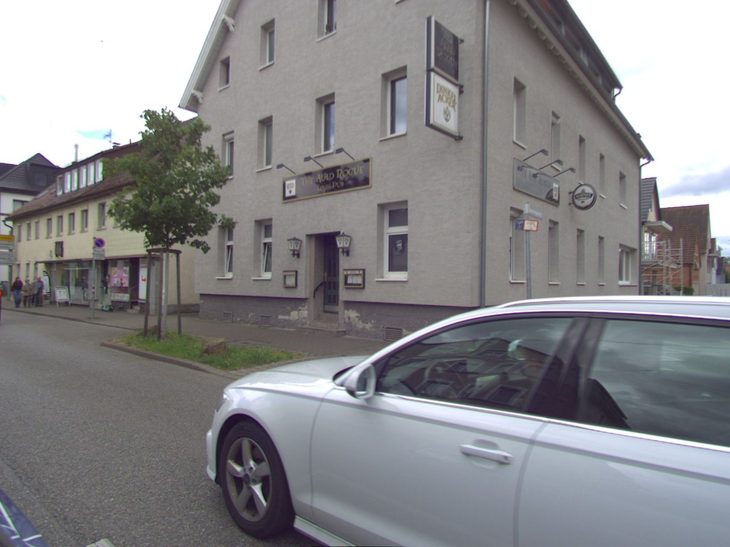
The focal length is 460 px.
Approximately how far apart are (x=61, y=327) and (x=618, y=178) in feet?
74.0

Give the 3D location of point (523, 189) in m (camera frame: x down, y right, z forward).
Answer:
(-2.05, 3.98, 11.51)

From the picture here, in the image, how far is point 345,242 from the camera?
11542mm

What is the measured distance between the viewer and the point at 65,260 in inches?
988

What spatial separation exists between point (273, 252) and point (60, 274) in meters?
21.7

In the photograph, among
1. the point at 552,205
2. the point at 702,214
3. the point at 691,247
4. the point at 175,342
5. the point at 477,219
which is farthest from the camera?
the point at 702,214

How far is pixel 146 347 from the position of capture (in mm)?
9533

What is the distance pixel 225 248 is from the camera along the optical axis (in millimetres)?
16104

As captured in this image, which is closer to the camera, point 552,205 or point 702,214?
point 552,205

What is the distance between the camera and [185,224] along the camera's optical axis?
10.9 m

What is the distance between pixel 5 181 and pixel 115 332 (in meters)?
37.2

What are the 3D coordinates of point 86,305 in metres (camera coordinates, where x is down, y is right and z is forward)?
(1.66, -15.05, 24.25)

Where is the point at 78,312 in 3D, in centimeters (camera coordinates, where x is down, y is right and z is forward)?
(183, -1372, 2153)

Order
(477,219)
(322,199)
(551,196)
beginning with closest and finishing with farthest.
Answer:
(477,219) → (322,199) → (551,196)

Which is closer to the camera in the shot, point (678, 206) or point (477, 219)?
point (477, 219)

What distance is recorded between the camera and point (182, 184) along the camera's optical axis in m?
10.2

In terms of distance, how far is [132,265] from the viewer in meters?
21.2

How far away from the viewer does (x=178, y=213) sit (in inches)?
387

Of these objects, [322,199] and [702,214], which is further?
[702,214]

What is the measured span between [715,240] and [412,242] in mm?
83366

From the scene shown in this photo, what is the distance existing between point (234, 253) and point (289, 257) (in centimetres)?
281

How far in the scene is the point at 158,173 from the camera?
11298mm

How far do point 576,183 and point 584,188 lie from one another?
0.85 meters
